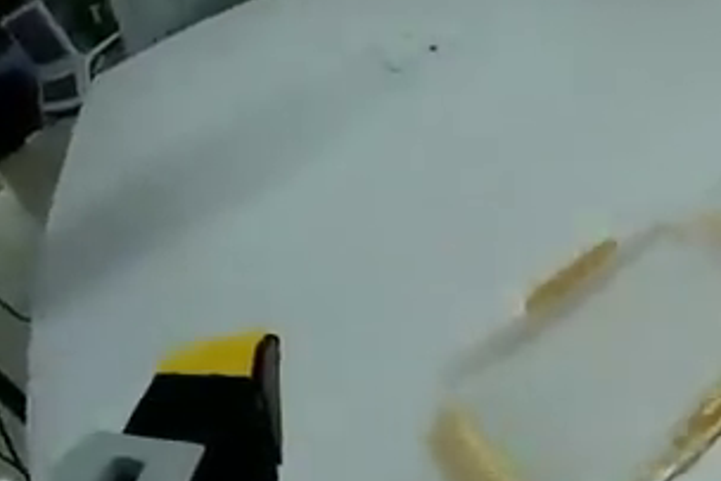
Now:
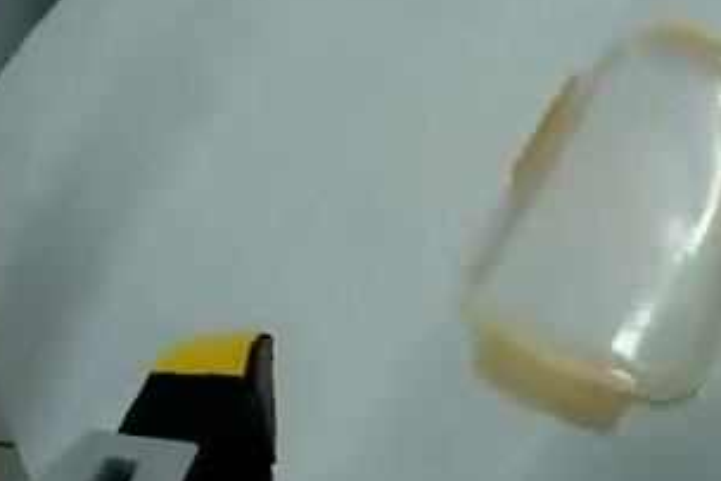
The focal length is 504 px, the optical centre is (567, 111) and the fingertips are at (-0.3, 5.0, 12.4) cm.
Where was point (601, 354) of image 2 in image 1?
[536, 473]
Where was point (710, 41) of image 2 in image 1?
out of view
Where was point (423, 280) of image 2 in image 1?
[422, 361]
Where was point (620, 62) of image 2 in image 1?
[665, 241]
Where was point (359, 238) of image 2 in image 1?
[389, 308]
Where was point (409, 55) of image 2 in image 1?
[499, 177]
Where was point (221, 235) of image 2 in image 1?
[283, 258]
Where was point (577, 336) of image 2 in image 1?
[522, 454]
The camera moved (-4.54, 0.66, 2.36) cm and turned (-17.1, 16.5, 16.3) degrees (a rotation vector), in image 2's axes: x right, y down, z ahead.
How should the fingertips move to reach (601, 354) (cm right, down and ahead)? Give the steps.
In image 1: (536, 473)
Lens distortion: too large to triangulate
Depth by eye ≈ 18.4 cm
Right of the camera ≈ 1.4 cm
Down from the camera ≈ 9.7 cm
From the fingertips = (right, down, depth) − fingertips = (1.4, 9.7, 18.4) − (-0.3, 5.0, 12.4) = (1.7, 4.7, 6.0) cm
Is that point where the fingertips would close? no
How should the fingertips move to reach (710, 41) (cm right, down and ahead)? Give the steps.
In image 1: out of view, so can't triangulate
Depth by eye ≈ 28.3 cm
Right of the camera ≈ 8.3 cm
Down from the camera ≈ -4.1 cm
From the fingertips = (right, down, depth) − fingertips = (8.3, -4.1, 28.3) − (-0.3, 5.0, 12.4) = (8.6, -9.1, 15.9) cm
Is that point where the fingertips would close? no
